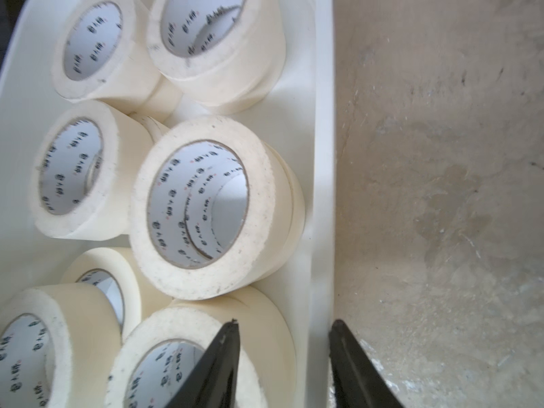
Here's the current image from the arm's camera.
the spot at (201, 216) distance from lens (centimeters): 22
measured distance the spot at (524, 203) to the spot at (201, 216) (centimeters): 25
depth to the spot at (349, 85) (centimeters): 21
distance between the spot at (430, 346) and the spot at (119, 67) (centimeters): 33
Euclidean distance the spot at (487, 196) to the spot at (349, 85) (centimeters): 14
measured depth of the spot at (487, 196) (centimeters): 16
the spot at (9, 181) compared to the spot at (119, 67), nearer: spot at (119, 67)
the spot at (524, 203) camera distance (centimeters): 15
